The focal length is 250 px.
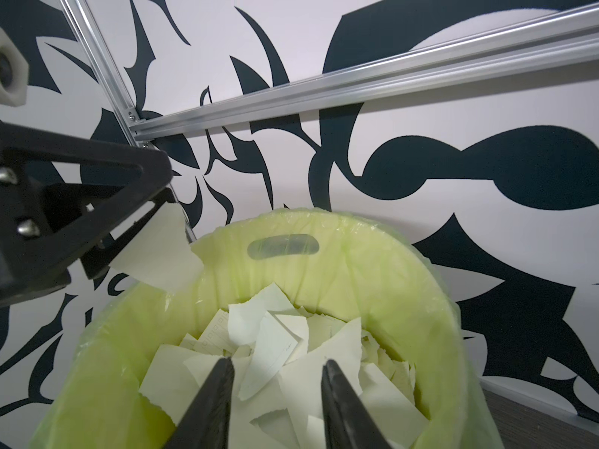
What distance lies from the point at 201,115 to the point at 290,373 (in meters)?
0.370

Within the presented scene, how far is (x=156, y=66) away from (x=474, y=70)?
0.457 metres

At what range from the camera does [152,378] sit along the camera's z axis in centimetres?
21.1

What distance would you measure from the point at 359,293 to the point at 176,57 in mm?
423

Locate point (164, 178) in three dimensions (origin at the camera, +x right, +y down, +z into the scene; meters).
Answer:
(-0.072, -0.023, 0.130)

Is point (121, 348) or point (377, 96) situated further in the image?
point (377, 96)

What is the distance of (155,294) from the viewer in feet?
0.774

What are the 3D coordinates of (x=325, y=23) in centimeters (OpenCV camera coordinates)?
(2.7, -19.8, 26.9)

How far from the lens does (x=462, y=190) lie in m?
0.296

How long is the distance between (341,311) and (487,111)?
9.62 inches

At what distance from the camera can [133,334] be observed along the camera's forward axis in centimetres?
21.2

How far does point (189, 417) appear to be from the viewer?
0.210 feet

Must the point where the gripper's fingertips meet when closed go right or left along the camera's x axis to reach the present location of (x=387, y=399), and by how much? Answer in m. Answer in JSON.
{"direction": "right", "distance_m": 0.073}

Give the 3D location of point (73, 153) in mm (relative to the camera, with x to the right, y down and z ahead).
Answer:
(-100, -30, 105)

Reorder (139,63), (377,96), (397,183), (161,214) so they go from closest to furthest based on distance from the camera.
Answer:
(161,214) < (377,96) < (397,183) < (139,63)

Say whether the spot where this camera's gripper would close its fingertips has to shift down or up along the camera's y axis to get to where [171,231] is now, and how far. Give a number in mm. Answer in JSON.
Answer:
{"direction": "up", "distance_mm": 48}

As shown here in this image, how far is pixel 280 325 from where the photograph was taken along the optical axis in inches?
11.27

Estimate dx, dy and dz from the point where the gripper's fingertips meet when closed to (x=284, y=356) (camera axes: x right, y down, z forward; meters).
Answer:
(-0.011, 0.076, 0.165)

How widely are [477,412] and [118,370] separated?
0.772 feet

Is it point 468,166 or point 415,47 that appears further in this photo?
point 468,166

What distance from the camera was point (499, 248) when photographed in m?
0.306

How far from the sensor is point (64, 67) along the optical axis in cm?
43.1

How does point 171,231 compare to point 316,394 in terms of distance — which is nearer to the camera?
point 171,231

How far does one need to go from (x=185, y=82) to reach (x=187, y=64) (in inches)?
1.13

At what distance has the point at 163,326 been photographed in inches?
9.52

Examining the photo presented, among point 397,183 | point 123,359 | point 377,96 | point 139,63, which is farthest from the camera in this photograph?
point 139,63

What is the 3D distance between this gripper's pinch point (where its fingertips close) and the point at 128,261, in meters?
0.108
